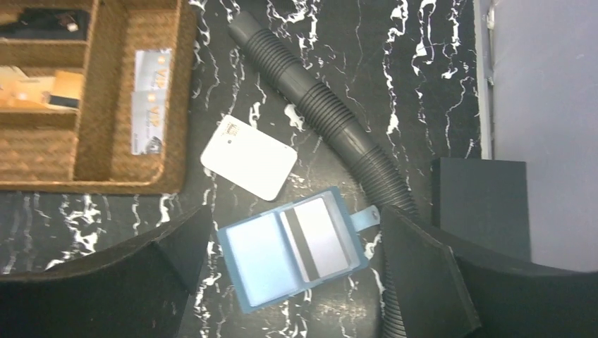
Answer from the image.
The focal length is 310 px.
(1) Turn the image a quarter turn counterclockwise. Which of the pale card at (321, 238) or the tray held greyish cards at (150, 98) would then be further left?
A. the tray held greyish cards
B. the pale card
Solution: A
(2) If a reach ended at the pale card at (321, 238) instead of the tray held greyish cards at (150, 98), which way must the arm go to fix it, right or left?
A. right
B. left
Solution: B
(3) To reach the orange-gold card at (42, 88) starting at the pale card at (321, 238), which would be the wrong way to move in the image, left or right?
A. right
B. left
Solution: A
(4) Is the orange-gold card at (42, 88)'s pixel column index in the image higher than the tray held greyish cards at (150, 98)'s?
A. yes
B. no
Solution: B
